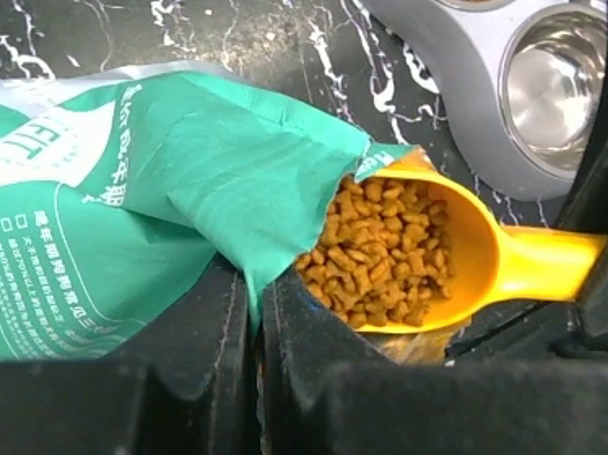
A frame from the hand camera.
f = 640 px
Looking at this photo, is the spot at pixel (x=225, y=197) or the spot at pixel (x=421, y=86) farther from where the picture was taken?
The spot at pixel (x=421, y=86) sits farther back.
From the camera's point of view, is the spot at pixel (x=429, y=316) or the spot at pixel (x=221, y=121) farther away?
The spot at pixel (x=429, y=316) lies farther out.
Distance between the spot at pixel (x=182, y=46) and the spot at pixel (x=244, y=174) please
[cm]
Approximately 33.5 centimetres.
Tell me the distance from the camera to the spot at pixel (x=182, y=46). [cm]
44.6 centimetres, roughly.
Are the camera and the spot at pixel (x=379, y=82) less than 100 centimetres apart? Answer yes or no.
Yes.
